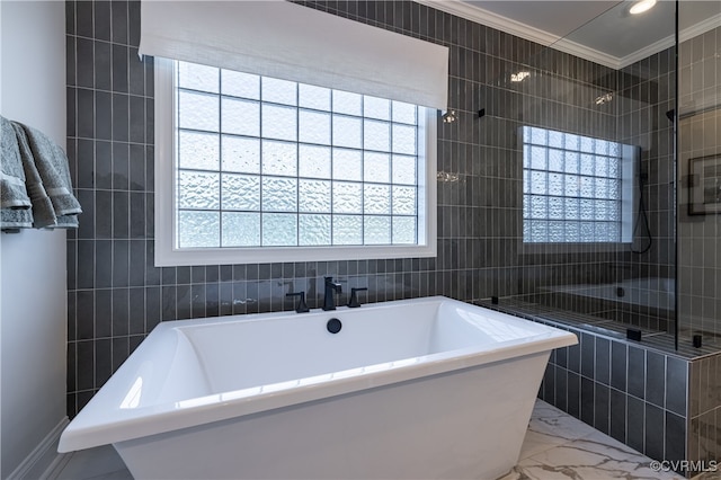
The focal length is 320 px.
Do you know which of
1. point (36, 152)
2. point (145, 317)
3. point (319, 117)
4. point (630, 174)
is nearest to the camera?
point (36, 152)

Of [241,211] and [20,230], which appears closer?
[20,230]

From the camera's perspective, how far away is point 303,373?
5.90 feet

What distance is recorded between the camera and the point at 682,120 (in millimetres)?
2025

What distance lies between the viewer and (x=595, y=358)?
1756 mm

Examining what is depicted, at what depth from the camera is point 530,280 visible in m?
2.65

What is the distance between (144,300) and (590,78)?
3.62 m

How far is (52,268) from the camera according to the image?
149 centimetres

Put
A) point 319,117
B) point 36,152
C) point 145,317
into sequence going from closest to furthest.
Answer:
point 36,152
point 145,317
point 319,117

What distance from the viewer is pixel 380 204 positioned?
2.35 metres

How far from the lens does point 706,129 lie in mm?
2096

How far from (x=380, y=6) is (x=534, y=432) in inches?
110

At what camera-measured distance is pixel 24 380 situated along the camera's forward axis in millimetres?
1314

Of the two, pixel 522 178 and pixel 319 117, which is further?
pixel 522 178

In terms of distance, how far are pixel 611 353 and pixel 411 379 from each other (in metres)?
1.30

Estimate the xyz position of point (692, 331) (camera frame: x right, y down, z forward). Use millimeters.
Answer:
(1643, 455, 1597)

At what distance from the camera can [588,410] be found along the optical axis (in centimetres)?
179

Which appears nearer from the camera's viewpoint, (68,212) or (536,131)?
(68,212)

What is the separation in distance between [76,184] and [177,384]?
3.90ft

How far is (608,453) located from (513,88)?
100 inches

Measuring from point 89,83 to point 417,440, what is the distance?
7.30 feet

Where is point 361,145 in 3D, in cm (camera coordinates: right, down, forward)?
(0, -67, 229)

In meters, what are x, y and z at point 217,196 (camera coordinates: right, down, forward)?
(-0.84, -0.26, 1.90)
